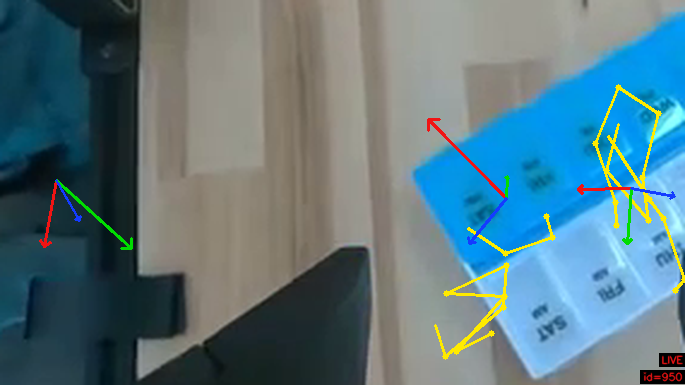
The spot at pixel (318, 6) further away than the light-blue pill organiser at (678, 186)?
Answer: Yes.
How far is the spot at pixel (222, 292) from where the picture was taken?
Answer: Approx. 33.4 cm.
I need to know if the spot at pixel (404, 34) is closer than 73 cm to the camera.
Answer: Yes.
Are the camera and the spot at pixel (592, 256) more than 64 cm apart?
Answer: No.
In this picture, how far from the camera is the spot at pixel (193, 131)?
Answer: Approx. 34.9 cm.
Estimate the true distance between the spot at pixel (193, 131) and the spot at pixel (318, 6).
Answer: Approx. 7.8 cm.
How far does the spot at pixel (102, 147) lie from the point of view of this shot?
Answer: Approx. 35.3 cm.
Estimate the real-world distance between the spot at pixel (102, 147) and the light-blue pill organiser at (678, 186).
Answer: Approx. 24.2 cm.
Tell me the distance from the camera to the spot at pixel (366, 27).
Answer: Approx. 34.6 cm.
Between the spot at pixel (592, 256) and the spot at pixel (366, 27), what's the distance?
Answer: Approx. 14.3 cm.
